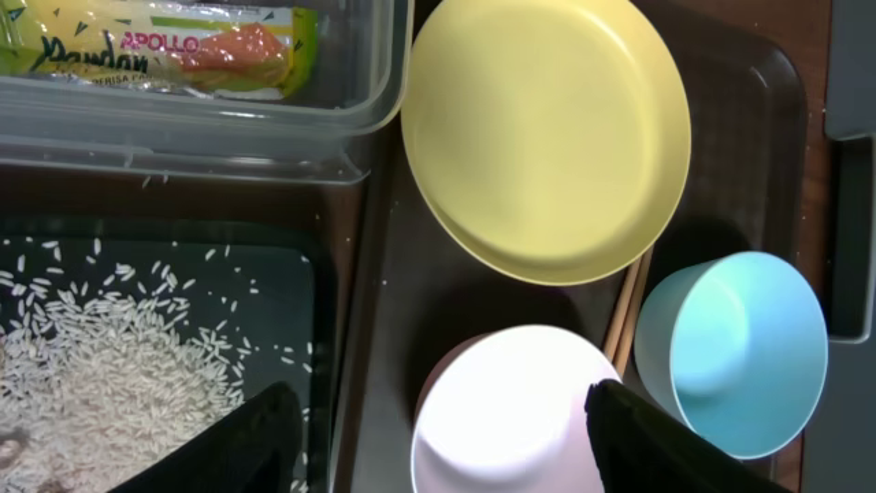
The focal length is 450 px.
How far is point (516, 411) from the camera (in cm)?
26.0
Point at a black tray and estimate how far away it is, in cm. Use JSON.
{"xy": [284, 317], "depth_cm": 23.0}
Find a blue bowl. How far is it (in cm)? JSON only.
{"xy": [731, 329], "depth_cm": 30.3}
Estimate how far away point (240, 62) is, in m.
0.21
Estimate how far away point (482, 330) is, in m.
0.26
